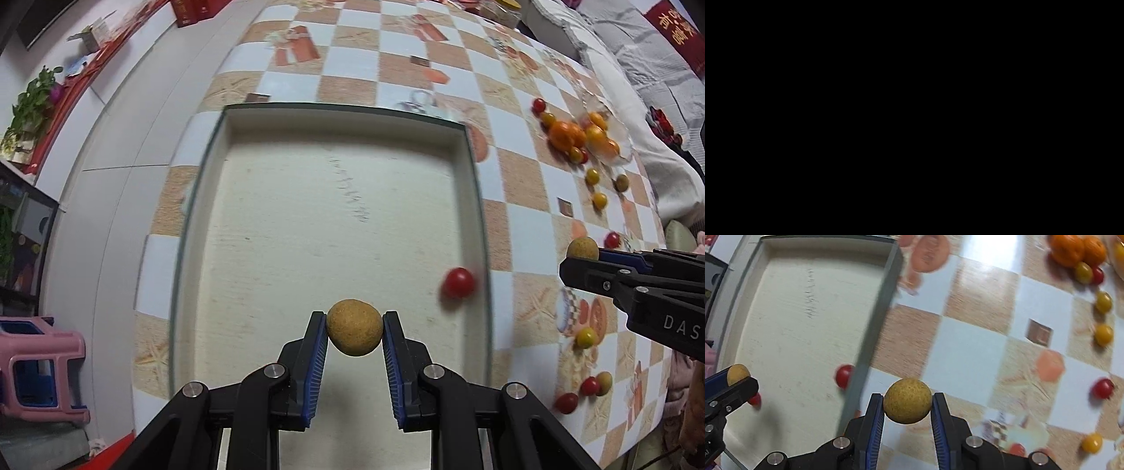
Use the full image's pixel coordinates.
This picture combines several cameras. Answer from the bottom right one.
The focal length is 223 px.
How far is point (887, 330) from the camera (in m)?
0.207
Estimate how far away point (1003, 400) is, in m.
0.174
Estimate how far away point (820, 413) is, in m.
0.204
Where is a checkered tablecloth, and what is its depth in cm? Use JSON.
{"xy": [984, 329], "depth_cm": 18.8}
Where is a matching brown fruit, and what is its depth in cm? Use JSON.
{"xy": [908, 401], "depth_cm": 10.5}
